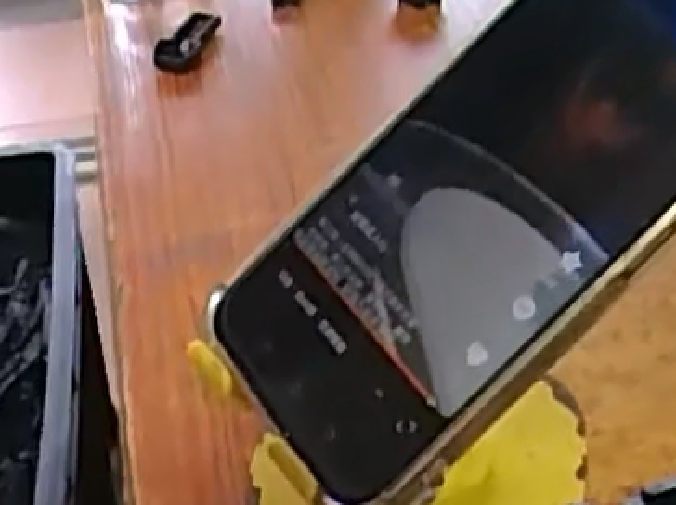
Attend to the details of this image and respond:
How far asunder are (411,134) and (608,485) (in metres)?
0.116

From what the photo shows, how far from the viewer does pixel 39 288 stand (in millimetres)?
950

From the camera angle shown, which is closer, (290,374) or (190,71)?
(290,374)

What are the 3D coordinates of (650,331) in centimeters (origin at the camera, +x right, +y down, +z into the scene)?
(10.1, 2.6, 39.4)

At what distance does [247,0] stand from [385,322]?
32.3cm

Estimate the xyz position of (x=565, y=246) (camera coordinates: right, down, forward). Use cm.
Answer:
(5.1, -0.1, 27.4)

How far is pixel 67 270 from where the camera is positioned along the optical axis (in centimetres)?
92.6

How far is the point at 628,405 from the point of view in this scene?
366mm

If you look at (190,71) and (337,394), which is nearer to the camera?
(337,394)

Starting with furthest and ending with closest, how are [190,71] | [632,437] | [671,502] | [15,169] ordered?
1. [15,169]
2. [190,71]
3. [632,437]
4. [671,502]

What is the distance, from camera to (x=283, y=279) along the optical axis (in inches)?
12.32

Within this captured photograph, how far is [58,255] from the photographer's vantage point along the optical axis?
93.2cm

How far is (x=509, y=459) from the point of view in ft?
1.132

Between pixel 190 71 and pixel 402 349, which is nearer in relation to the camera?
pixel 402 349

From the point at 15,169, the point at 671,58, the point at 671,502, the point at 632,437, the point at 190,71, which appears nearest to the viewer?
the point at 671,58

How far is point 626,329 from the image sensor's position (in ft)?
1.303

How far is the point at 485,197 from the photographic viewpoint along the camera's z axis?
29.1 cm

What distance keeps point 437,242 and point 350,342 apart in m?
0.033

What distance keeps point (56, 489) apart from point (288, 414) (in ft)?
1.517

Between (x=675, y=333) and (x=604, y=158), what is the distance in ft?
0.410

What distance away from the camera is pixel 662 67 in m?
0.288

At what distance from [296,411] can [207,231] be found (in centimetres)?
14.7

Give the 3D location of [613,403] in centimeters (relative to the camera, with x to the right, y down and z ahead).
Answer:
(8.3, 4.5, 36.6)
